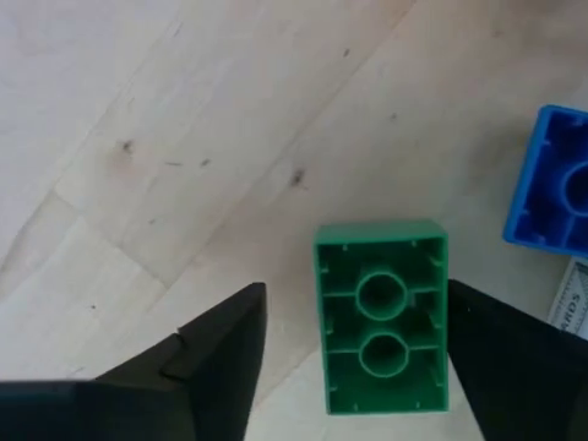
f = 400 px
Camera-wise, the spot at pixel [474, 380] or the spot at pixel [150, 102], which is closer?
The spot at pixel [474, 380].

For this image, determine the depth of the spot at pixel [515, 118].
0.104 m.

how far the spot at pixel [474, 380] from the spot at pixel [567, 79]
0.081 m.

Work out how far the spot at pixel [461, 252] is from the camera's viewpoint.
0.113 m.

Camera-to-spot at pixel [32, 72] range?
0.117 m.

